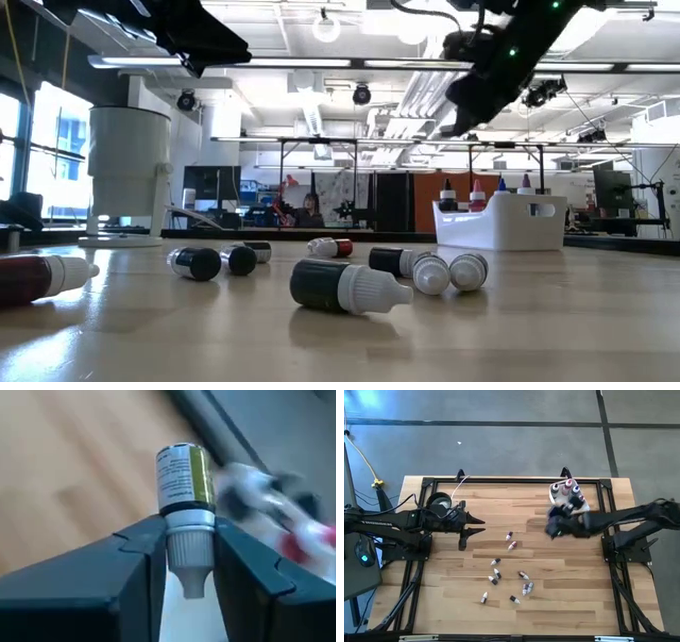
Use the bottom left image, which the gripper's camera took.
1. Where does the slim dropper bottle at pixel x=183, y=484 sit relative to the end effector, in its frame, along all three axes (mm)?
Left by 4 mm, up by 17 mm and back by 1 mm.
